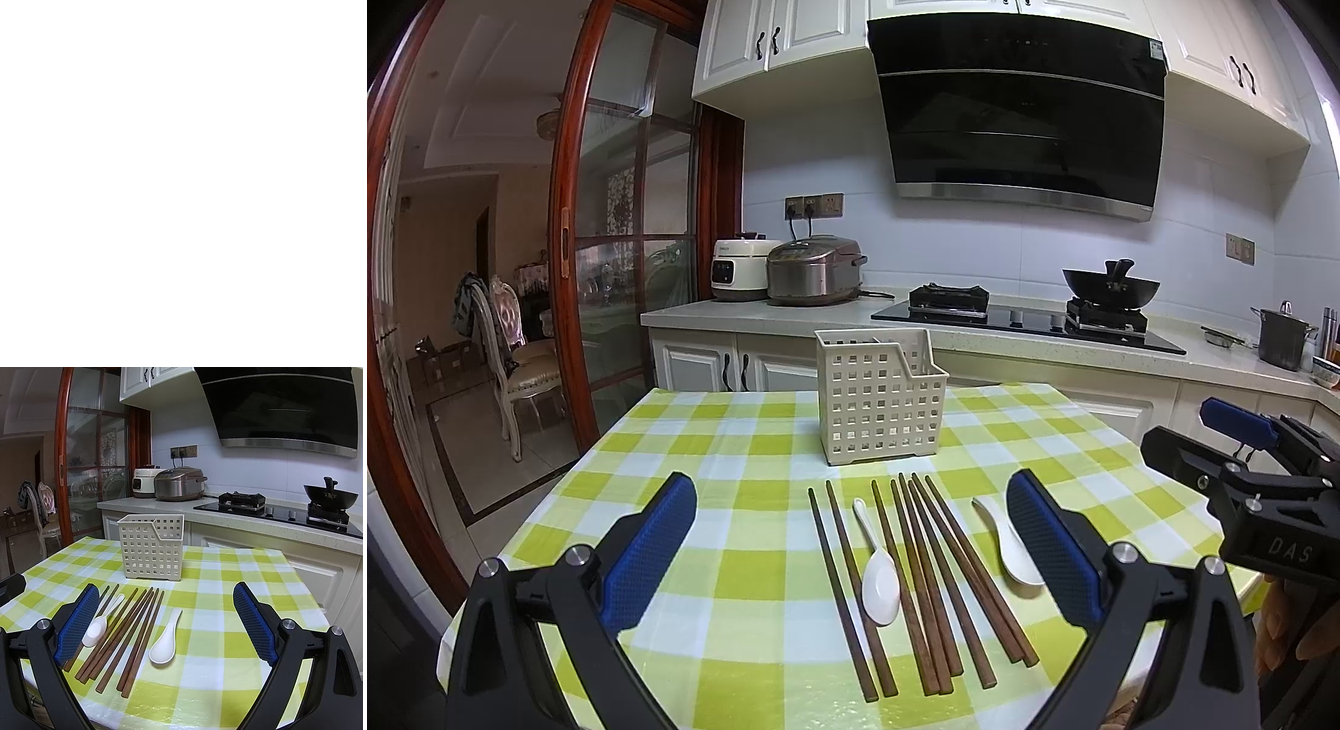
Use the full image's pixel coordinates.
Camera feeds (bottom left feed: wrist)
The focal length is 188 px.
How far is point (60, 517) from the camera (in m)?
1.228
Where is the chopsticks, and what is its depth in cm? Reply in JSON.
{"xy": [113, 625], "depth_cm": 29.8}
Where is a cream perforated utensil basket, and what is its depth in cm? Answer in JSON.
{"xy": [151, 554], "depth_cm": 43.4}
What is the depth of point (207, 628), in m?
0.295
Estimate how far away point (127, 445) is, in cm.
156.7
